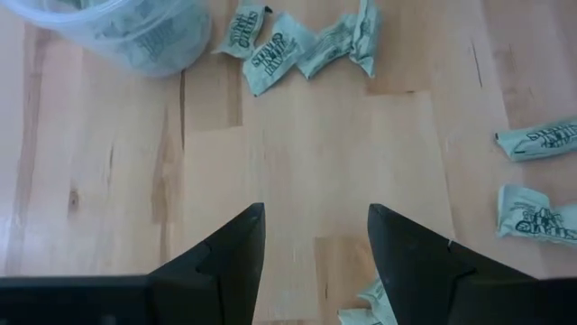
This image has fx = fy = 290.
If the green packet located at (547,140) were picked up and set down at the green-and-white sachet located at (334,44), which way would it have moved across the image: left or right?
Left
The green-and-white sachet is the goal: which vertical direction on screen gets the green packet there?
Up
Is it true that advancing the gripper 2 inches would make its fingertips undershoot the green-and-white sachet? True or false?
True
